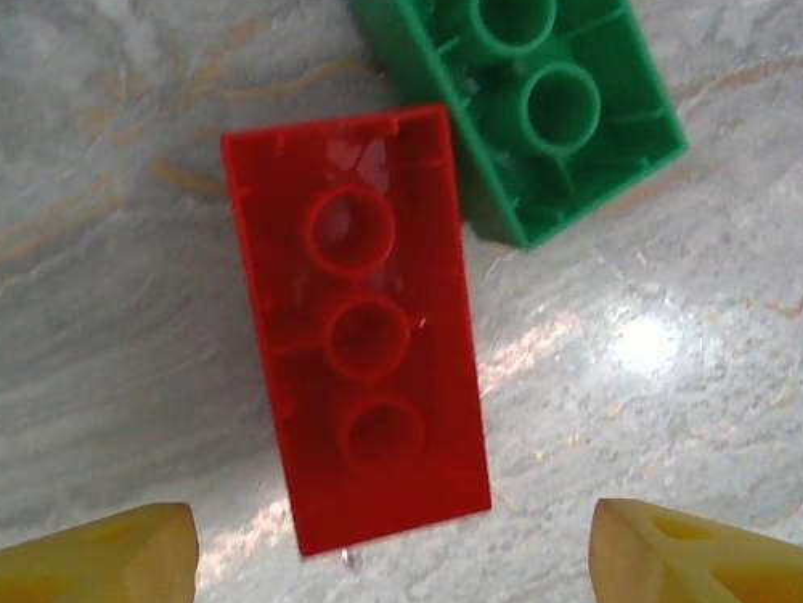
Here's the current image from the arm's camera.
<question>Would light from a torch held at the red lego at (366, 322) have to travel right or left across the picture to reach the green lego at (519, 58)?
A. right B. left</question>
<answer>A</answer>
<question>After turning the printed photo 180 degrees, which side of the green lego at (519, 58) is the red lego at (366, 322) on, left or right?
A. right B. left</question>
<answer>A</answer>
